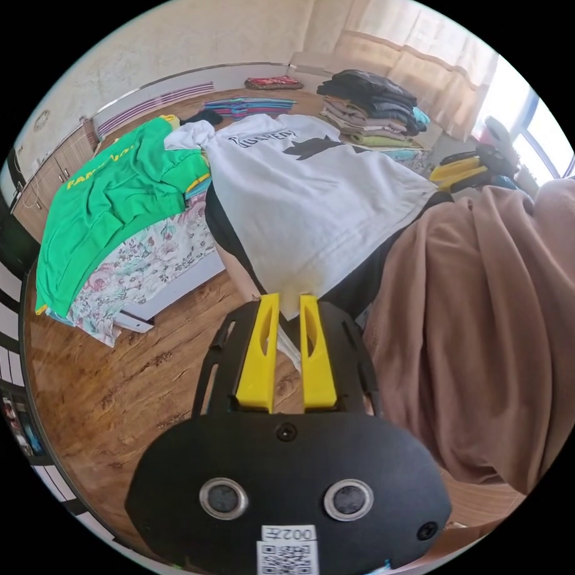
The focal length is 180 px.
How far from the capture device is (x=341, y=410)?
5.5 cm

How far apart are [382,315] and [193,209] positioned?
1.960 feet

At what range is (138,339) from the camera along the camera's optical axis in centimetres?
85.2

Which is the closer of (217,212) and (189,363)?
(217,212)

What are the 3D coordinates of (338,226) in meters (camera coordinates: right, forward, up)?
(0.069, 0.224, 0.084)

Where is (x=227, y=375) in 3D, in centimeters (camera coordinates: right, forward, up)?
(-2.6, 6.7, -3.7)

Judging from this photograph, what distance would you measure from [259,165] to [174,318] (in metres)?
0.979

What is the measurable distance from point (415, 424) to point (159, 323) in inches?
48.31

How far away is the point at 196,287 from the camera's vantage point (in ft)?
3.075

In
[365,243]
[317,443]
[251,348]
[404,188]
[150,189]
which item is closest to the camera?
[317,443]

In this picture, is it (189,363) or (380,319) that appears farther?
(189,363)

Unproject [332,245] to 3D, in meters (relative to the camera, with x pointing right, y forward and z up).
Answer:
(0.055, 0.208, 0.052)

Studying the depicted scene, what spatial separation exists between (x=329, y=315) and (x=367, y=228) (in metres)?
0.184

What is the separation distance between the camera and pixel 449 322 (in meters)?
0.125

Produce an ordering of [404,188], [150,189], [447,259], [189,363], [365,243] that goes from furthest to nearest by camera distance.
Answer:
[189,363], [150,189], [404,188], [365,243], [447,259]

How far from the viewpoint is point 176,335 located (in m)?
0.897

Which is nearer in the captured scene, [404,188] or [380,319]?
[380,319]

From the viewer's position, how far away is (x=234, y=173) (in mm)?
348

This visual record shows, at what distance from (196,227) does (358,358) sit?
663mm

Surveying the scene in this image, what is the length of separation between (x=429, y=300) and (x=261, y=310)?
0.172 m

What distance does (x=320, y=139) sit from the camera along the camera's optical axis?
466 millimetres

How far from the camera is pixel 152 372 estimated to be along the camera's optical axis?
0.790 meters

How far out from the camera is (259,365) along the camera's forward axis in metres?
0.072
